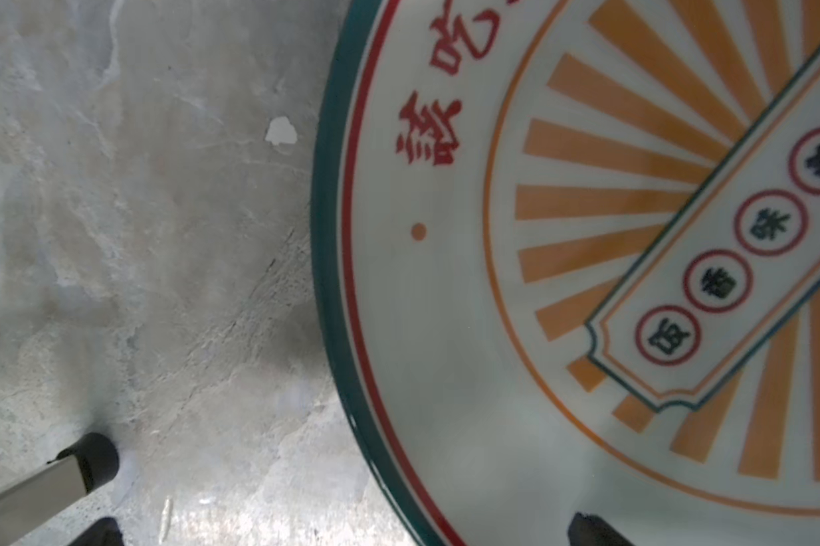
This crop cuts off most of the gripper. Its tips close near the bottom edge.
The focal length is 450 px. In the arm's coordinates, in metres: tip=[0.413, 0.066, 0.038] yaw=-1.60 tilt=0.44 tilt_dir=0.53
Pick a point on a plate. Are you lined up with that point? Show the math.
Plate: pixel (638, 174)
Where the gripper would land: (367, 468)
Gap right in the image: about 0.062 m
Gap up in the image: about 0.073 m
Image right, in the arm's axes = (cos(yaw), sin(yaw)) = (cos(-1.60), sin(-1.60)) = (-0.029, -1.000)
Image up, in the arm's axes = (-sin(yaw), cos(yaw)) = (1.000, -0.029)
Move = gap right * image right + gap up * image up = 0.062 * (-0.029, -1.000) + 0.073 * (1.000, -0.029) = (0.071, -0.064) m
Goal = tip + move = (0.413, 0.066) + (0.071, -0.064) = (0.484, 0.002) m
Length of the move = sqrt(0.071^2 + (-0.064)^2) = 0.096 m
Lined up (within 0.02 m)? 0.096 >= 0.02, so no
